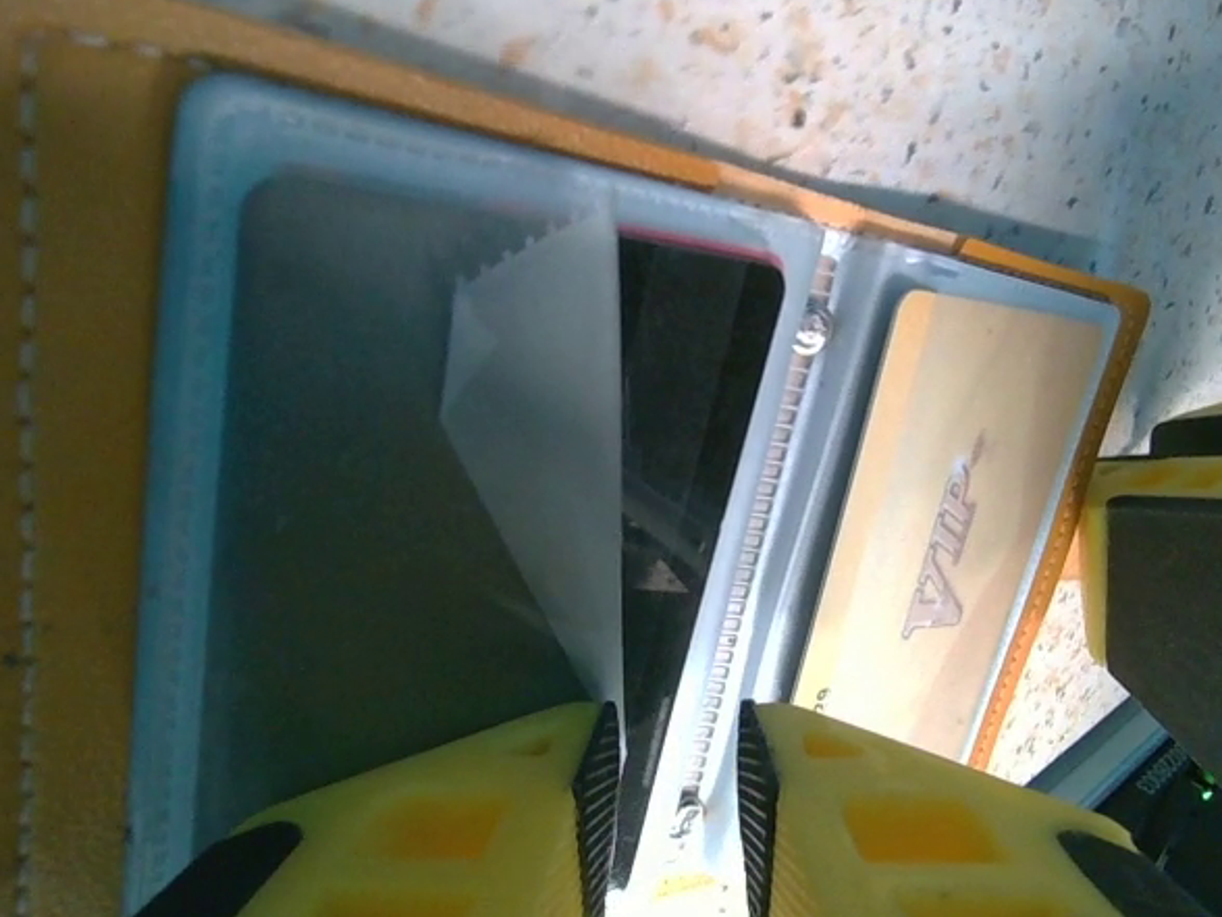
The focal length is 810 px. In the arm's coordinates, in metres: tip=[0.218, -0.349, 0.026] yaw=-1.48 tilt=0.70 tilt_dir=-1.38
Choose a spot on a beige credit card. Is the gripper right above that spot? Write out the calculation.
Beige credit card: at (977, 414)
Where the gripper would land: (622, 695)
Error right in the picture ≈ 0.065 m
Error up in the picture ≈ 0.023 m
Picture right, in the arm's axes = (cos(yaw), sin(yaw)) = (cos(-1.48), sin(-1.48)) = (0.091, -0.996)
Picture up, in the arm's axes = (-sin(yaw), cos(yaw)) = (0.996, 0.091)
Move = error right × picture right + error up × picture up = 0.065 × (0.091, -0.996) + 0.023 × (0.996, 0.091) = (0.029, -0.063) m
Target = tip + move = (0.218, -0.349) + (0.029, -0.063) = (0.247, -0.412) m
Length of the move = √(0.029² + (-0.063)²) = 0.069 m
Lined up (within 0.02 m)? 0.069 ≥ 0.02, so no
